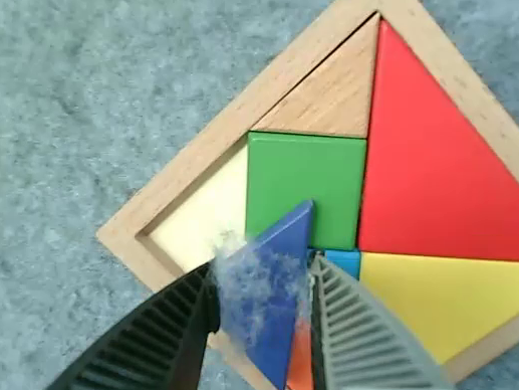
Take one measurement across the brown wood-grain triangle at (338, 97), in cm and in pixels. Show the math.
Real span ≈ 2.3 cm
Edges: (313, 70), (368, 130)
Span in the image = √((368 - 313)² + (130 - 70)²) = 81 px
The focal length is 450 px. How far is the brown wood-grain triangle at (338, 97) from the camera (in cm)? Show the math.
Distance = focal length · real span / span in the image = 450 · 2.3 / 81 = 12.8 cm
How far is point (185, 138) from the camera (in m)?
0.147
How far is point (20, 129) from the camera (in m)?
0.151
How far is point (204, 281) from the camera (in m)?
0.122
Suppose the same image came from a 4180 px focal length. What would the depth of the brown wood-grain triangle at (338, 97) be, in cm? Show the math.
Distance = focal length · real span / span in the image = 4180 · 2.3 / 81 = 118.7 cm
